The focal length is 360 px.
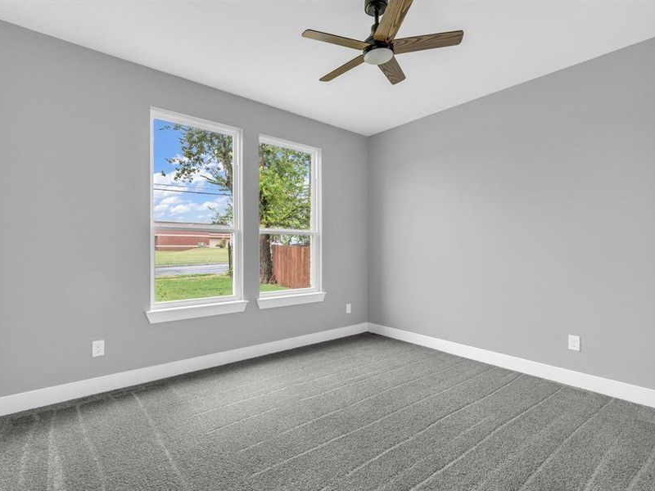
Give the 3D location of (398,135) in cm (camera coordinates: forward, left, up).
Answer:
(450, -88, 138)

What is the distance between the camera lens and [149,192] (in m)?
3.05

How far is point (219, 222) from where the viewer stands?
3.55 m

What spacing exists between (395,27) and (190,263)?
2540 millimetres

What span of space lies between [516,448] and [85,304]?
3.08m

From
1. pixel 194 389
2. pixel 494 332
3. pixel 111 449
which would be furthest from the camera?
pixel 494 332

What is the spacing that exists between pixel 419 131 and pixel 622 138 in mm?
1944

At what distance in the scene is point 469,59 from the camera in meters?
2.93

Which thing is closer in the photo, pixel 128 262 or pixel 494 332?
pixel 128 262

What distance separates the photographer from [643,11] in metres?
2.36

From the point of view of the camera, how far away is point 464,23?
2477 mm

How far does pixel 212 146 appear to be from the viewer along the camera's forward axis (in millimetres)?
3513

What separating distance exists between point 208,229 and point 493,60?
9.45ft

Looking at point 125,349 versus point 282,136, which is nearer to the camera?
point 125,349

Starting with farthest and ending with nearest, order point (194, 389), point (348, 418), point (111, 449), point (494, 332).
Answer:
point (494, 332)
point (194, 389)
point (348, 418)
point (111, 449)

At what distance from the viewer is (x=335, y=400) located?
2.70 meters

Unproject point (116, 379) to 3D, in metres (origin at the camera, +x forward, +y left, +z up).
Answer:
(2.84, 1.69, -1.07)

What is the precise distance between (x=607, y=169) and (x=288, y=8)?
106 inches

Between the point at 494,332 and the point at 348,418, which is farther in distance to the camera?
the point at 494,332

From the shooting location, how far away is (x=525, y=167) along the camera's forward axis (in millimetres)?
3360

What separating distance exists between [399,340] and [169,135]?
340 centimetres

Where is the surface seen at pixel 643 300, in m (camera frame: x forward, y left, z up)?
(2.71, -2.34, -0.41)

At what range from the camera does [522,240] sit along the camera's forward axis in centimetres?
338
